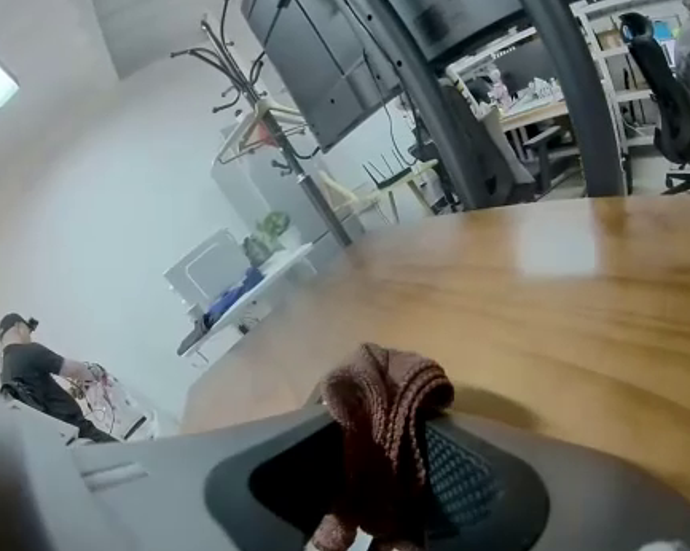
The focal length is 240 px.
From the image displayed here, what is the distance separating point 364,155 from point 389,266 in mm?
2137

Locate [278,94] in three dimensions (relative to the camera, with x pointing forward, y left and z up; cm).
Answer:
(168.7, 57.2, 144.4)

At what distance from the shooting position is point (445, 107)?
305 millimetres

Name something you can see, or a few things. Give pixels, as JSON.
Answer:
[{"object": "cloth", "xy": [381, 425]}]

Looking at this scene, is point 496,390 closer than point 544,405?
No

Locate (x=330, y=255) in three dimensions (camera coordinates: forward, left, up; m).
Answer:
(1.529, 0.092, 0.127)

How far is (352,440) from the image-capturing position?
8.3 centimetres

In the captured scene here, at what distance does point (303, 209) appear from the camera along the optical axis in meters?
1.43

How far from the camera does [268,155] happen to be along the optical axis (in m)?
1.33

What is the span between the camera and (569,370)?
9.7cm

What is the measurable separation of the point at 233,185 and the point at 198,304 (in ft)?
3.21

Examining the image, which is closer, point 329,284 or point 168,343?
point 329,284

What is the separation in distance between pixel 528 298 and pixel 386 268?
9.08 inches

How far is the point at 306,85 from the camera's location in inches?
24.86

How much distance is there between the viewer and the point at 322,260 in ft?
4.98

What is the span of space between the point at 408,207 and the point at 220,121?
5.946 feet

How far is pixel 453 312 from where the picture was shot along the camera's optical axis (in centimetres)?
20.2

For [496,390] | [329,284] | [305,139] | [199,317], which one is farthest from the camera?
[305,139]
